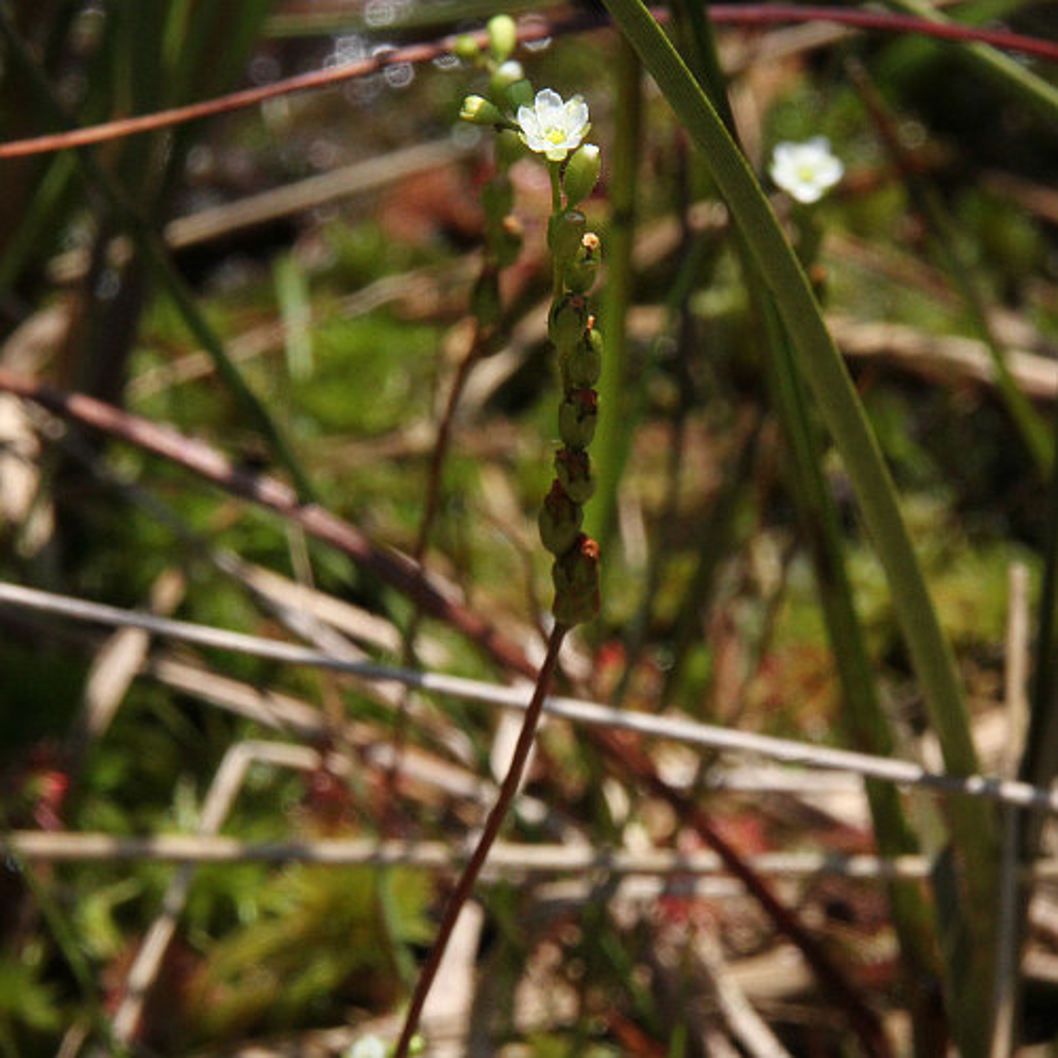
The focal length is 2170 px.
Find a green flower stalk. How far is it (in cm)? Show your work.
Location: (570, 290)
Opposite edges: (502, 15), (587, 616)
Size in the image = √((587 - 502)² + (616 - 15)²) = 607 px
True size ≈ 4.9 cm
Distance = focal length × true size / size in the image = 2170 × 4.9 / 607 = 17.5 cm
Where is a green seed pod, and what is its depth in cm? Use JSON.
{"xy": [576, 582], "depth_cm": 17.7}
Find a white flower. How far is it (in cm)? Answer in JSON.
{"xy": [553, 123], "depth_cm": 18.0}
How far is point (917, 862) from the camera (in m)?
0.250
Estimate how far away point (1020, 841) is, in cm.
24.8
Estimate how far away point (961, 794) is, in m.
0.234
